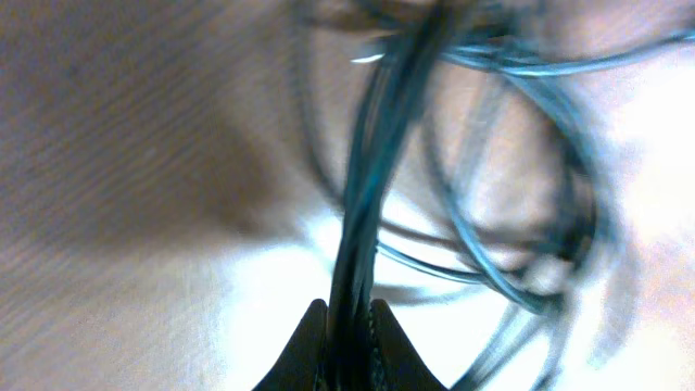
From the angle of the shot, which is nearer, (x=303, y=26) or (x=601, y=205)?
(x=303, y=26)

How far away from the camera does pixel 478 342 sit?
0.17 m

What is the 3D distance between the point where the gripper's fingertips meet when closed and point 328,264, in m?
0.05

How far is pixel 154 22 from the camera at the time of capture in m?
0.12

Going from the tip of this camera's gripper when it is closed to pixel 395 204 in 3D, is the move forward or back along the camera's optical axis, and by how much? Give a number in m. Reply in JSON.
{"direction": "forward", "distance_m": 0.055}

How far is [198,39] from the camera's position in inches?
4.92

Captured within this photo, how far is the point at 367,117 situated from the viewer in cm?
14.2

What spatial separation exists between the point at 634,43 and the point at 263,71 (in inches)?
6.84

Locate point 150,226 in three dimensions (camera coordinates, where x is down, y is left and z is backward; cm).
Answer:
(1.1, 7.4, -13.0)

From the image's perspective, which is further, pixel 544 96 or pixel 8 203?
pixel 544 96

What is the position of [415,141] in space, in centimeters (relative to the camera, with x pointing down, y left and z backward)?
(-2.3, -2.7, -14.8)

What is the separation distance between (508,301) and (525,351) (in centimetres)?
3.0

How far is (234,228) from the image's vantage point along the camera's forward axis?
136 millimetres

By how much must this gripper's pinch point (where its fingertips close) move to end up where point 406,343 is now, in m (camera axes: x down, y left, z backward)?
(-0.004, -0.012, 0.025)

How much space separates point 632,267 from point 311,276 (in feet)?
0.56

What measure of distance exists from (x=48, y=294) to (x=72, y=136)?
0.06 meters

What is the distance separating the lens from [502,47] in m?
0.15

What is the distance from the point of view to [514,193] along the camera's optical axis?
16.3cm

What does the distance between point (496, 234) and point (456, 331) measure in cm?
5.0

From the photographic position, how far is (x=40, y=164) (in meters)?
0.12

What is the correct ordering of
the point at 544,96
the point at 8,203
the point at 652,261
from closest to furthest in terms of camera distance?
the point at 8,203 < the point at 544,96 < the point at 652,261

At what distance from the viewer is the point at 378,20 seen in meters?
0.14

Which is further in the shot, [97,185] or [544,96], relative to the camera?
[544,96]

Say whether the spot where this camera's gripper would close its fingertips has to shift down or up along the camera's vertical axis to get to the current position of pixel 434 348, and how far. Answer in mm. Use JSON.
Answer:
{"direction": "down", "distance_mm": 37}

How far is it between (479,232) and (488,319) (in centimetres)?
4.4

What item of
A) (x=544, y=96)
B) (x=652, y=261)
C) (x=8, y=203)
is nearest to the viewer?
(x=8, y=203)

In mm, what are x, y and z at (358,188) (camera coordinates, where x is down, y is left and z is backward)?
(-3, -3, -144)
